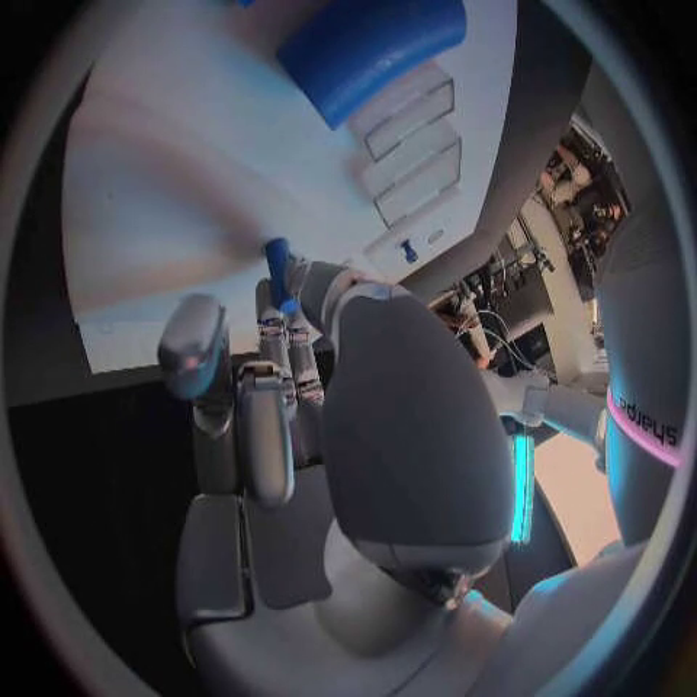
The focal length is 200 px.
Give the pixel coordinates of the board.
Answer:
[173,176]

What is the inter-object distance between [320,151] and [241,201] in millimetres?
46

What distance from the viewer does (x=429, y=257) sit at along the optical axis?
0.29 meters

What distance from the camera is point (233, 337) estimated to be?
22.0 cm

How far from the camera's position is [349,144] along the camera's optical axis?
85mm

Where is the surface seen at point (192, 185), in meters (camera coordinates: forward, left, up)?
(0.061, 0.070, 0.060)

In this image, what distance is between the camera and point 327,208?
4.74 inches

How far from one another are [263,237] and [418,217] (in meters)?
0.15

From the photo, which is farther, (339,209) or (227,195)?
(339,209)

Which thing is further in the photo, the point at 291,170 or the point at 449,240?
the point at 449,240

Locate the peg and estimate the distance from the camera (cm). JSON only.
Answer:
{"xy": [273, 263], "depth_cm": 11.1}

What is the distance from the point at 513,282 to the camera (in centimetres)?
111.9

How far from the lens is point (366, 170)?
104 mm

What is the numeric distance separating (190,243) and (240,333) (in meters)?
0.15

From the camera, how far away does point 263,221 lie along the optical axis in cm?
10.4

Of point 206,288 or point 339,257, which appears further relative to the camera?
point 339,257

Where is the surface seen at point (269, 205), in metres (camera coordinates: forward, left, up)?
(0.097, 0.043, 0.066)

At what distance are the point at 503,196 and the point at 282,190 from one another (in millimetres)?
310

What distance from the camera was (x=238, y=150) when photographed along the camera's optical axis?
0.206ft
